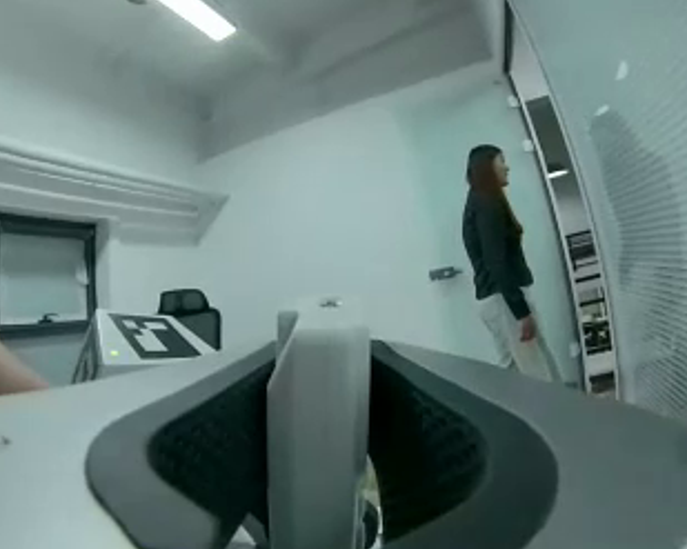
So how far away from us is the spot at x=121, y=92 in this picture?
Around 7.9 feet
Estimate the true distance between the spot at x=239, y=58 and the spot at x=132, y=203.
Around 5.8 feet
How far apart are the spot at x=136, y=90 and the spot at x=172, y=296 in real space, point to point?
Around 6.8 feet
